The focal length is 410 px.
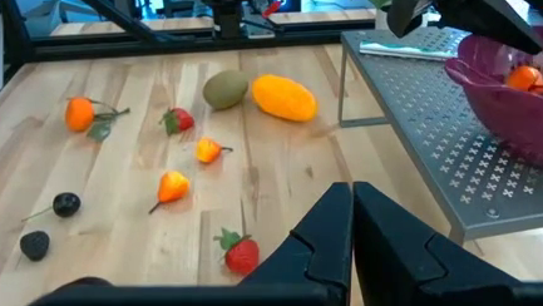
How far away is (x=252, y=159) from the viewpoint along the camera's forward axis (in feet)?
1.705

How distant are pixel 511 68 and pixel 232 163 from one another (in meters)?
0.328

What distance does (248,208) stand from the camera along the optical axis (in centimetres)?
45.6

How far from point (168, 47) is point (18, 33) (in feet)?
0.798

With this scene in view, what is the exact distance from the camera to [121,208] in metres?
0.465

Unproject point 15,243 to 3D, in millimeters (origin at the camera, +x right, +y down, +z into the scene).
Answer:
(-249, 89, 435)

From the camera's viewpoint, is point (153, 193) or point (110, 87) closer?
point (153, 193)

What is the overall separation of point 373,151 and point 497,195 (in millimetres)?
261

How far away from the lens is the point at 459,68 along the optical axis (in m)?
0.255

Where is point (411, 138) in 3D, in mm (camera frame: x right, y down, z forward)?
(112, -12, 316)

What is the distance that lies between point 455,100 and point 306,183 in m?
0.196

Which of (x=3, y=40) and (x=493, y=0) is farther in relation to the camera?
(x=3, y=40)

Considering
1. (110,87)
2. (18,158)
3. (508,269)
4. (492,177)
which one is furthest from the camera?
(110,87)

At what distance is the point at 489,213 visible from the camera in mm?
249

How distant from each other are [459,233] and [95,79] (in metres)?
0.632

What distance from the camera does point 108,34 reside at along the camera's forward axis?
80.7cm

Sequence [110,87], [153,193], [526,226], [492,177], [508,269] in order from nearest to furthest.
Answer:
[526,226] < [492,177] < [508,269] < [153,193] < [110,87]

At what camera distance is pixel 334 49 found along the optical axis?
0.768m

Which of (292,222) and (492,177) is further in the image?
(292,222)

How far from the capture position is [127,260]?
1.351 ft

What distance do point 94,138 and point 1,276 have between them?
0.211 m

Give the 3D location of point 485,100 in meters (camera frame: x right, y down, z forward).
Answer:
(0.133, -0.032, 0.238)

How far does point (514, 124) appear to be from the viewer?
237 millimetres
